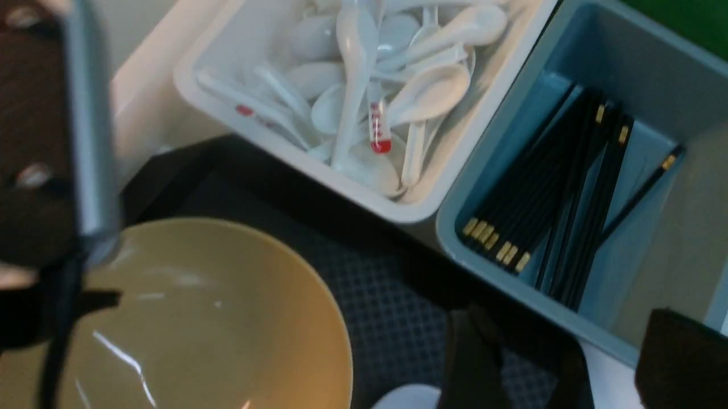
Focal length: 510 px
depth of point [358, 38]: 44.5 cm
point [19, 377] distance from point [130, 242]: 11.9 cm
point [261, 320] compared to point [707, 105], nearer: point [261, 320]
